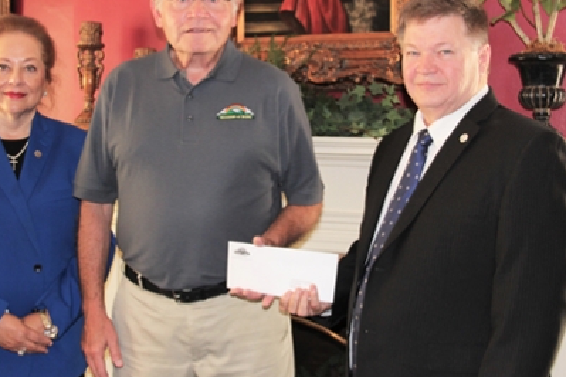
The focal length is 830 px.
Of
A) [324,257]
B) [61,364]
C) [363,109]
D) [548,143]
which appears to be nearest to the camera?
[548,143]

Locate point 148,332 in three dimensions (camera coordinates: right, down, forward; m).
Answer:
(-0.35, 0.38, 2.18)

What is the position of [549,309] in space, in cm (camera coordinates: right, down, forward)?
(49, 22, 155)

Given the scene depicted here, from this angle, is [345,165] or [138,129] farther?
[345,165]

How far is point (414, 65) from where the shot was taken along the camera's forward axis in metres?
1.75

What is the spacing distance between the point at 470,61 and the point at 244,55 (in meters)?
0.72

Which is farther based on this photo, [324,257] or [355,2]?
[355,2]

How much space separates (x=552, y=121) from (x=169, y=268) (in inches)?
62.6

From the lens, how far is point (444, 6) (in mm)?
1717

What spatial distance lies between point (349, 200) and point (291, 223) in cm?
98

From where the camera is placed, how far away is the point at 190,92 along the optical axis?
7.01 ft

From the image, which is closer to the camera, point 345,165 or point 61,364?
point 61,364

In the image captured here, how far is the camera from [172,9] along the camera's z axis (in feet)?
6.96

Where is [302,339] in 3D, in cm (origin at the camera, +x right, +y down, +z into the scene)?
(8, 59, 328)

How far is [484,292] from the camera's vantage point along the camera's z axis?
163cm

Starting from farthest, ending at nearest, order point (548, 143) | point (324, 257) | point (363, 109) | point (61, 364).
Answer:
point (363, 109)
point (61, 364)
point (324, 257)
point (548, 143)

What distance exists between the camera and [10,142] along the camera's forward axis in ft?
7.48

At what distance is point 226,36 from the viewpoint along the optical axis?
2161 millimetres

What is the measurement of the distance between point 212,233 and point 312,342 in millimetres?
1299

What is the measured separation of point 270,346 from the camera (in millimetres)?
2226

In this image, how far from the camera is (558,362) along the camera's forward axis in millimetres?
2961

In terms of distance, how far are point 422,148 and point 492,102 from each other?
0.17m

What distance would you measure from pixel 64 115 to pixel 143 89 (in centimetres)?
206
